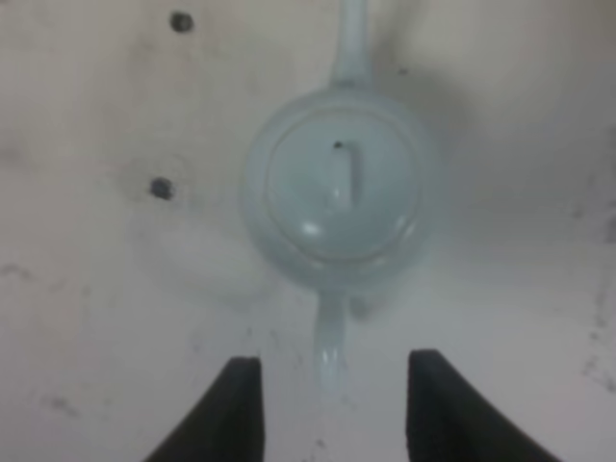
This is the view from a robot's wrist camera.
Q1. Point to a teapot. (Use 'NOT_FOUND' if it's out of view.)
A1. (339,192)

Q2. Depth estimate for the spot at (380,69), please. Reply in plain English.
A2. Looking through the camera, the spot at (380,69) is about 24.2 centimeters away.

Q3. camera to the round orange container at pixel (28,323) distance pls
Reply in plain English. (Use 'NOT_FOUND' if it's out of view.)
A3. NOT_FOUND

